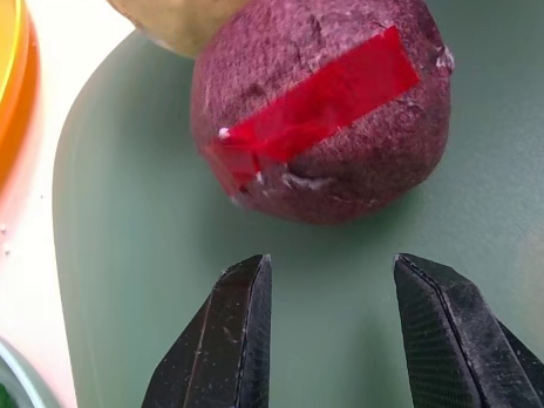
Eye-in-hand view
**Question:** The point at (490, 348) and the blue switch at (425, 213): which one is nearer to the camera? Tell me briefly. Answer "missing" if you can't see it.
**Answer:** missing

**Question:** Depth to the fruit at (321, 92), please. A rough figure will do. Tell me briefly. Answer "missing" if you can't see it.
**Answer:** Depth: 0.09 m.

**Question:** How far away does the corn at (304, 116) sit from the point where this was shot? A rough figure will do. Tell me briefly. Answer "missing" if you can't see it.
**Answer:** missing

